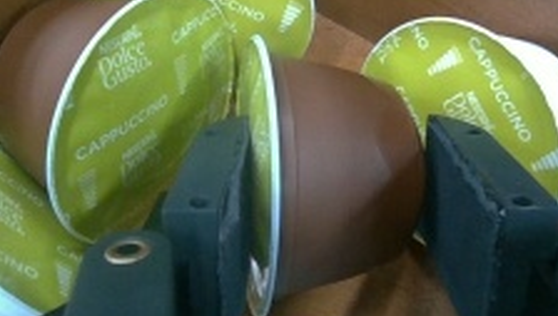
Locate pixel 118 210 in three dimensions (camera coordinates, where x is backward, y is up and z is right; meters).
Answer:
(-0.105, -0.010, -0.031)

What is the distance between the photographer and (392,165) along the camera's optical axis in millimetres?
88

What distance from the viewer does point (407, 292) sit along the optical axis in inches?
5.15

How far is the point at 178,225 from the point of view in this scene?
0.227 ft

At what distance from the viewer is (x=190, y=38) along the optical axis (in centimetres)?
10.6

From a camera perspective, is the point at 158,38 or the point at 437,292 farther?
the point at 437,292

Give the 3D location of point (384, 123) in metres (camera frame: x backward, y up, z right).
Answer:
(-0.090, 0.006, 0.018)

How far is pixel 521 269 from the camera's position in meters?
0.07

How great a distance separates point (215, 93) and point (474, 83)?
0.175 ft

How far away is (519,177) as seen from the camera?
7.3 centimetres

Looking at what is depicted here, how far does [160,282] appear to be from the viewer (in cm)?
6.1

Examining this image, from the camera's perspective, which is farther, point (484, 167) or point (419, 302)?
point (419, 302)

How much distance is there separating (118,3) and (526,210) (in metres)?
0.08

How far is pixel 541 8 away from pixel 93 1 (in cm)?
9.2

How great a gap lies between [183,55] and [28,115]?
30 mm

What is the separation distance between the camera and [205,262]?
70 millimetres

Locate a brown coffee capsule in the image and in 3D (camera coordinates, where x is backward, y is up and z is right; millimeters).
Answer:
(345, 175), at (-84, -3, 10)

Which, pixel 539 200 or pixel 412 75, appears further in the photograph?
pixel 412 75
